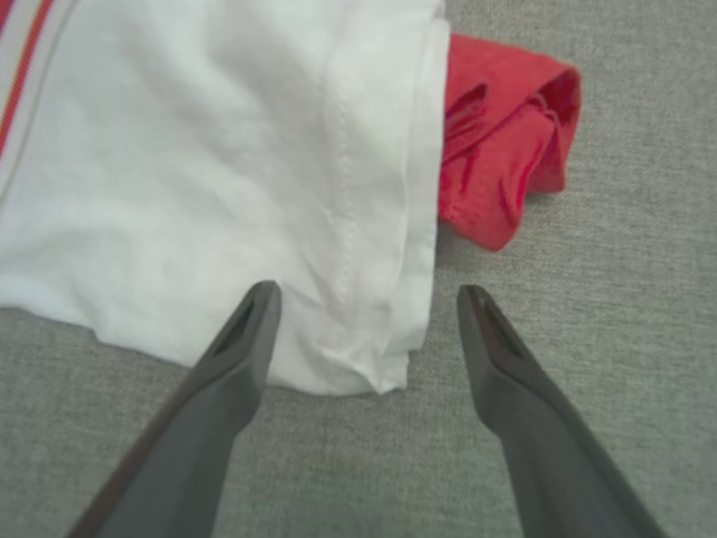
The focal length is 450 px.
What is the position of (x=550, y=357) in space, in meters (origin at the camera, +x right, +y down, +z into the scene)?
(0.048, 0.022, 0.113)

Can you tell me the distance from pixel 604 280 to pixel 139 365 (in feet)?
0.395

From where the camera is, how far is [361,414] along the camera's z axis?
0.107 m

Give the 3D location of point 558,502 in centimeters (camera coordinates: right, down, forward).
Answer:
(2.8, 3.3, 6.3)

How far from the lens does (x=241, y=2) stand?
8.7 cm

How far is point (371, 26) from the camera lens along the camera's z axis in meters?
0.082

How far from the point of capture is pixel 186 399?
7.2 centimetres

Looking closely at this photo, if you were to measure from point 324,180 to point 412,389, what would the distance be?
0.055m

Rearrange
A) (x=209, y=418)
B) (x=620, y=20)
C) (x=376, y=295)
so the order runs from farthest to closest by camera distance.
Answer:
(x=620, y=20), (x=376, y=295), (x=209, y=418)

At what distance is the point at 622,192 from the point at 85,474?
0.156 metres

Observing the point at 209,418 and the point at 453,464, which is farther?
the point at 453,464

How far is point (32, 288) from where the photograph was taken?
0.362 ft

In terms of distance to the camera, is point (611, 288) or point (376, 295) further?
point (611, 288)

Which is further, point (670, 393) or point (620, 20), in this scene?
point (620, 20)

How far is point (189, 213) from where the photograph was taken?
0.339 feet

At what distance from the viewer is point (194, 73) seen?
91mm

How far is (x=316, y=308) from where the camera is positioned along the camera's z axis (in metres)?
0.098

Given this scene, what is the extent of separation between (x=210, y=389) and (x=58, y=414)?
0.059 metres

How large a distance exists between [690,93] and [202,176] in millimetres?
146

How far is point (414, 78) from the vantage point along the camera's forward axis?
80 millimetres

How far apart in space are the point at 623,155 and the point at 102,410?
0.154 meters

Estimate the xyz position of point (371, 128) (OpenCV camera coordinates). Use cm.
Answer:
(0.2, -2.6, 8.0)

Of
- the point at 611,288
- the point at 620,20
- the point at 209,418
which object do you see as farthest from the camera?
the point at 620,20
